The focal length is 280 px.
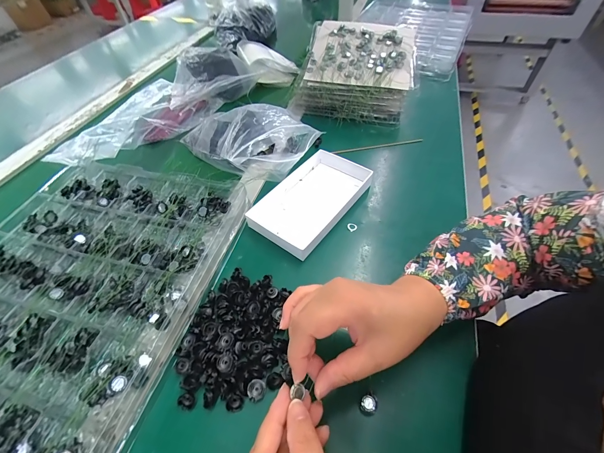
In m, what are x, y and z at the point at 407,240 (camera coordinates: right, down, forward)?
(0.142, 0.019, 0.373)

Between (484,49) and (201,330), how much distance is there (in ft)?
8.961

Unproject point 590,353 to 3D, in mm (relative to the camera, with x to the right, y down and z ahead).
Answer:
(274, 120, 262)

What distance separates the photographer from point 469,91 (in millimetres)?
2131

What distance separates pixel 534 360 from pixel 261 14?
1008 mm

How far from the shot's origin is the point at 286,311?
25.0 centimetres

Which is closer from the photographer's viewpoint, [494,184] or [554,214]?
[554,214]

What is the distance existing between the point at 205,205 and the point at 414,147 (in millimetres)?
376

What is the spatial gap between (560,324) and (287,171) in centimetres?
36.1

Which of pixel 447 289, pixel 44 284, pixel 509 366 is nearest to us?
pixel 447 289

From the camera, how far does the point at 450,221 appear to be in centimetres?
39.0

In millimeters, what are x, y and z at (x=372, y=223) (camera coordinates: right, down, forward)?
(100, -5, 390)

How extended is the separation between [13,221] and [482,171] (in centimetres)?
195.5

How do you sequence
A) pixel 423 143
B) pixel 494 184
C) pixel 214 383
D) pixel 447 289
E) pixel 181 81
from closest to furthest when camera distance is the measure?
pixel 447 289
pixel 214 383
pixel 423 143
pixel 181 81
pixel 494 184

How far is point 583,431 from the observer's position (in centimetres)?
25.1

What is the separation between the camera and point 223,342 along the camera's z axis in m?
0.282

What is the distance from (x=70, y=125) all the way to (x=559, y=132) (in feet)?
9.229

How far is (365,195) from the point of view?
419mm

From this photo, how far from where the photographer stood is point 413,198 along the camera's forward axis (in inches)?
16.78

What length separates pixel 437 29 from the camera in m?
0.801

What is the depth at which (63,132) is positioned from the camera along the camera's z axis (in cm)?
57.0

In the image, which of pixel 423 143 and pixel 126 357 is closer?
pixel 126 357
